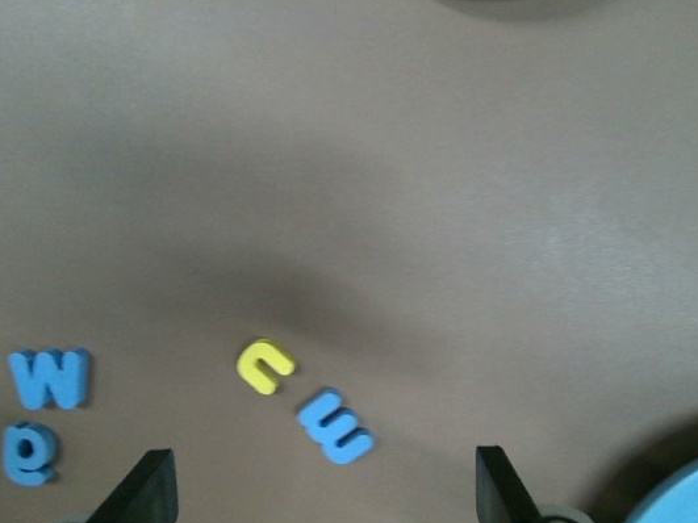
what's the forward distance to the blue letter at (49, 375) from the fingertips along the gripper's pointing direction around 101 millimeters
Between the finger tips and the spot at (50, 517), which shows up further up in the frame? the finger tips
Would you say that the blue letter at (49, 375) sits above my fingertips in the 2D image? yes
